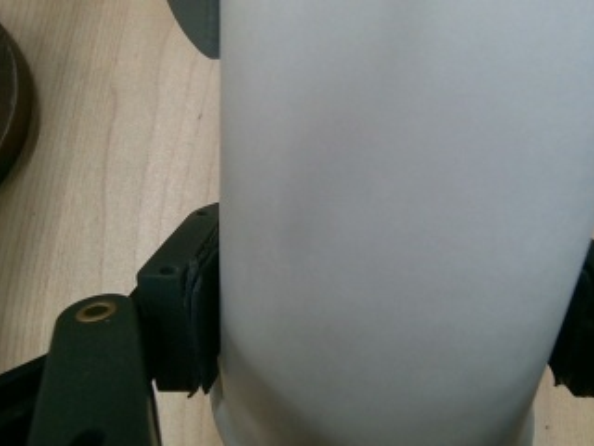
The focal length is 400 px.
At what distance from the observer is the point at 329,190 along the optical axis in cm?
5.1

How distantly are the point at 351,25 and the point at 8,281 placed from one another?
0.152 meters

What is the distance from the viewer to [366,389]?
59 mm

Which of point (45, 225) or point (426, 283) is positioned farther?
point (45, 225)

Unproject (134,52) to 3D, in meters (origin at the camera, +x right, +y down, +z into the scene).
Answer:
(-0.066, -0.069, 0.168)

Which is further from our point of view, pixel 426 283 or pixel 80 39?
pixel 80 39

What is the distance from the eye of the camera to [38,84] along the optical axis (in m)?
0.162

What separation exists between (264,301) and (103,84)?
0.141 metres

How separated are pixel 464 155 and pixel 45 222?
152 mm

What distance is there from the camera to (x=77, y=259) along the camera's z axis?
149 mm

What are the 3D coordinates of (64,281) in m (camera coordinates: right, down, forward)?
(-0.081, 0.021, 0.147)

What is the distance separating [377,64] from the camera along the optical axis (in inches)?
1.72

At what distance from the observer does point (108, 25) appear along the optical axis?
17.0cm

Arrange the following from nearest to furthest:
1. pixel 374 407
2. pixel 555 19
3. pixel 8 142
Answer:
pixel 555 19
pixel 374 407
pixel 8 142

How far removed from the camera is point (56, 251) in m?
0.149

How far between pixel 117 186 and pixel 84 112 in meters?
0.033

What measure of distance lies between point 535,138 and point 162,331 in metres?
0.066

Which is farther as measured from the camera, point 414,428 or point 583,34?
point 414,428

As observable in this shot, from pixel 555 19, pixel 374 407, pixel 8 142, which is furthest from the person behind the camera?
pixel 8 142

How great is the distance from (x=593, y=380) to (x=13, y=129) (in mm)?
183

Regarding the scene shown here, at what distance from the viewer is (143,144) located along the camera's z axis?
0.160 meters

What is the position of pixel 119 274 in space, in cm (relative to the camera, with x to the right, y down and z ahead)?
(-6.3, 1.8, 14.9)

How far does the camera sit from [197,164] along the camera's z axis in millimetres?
160
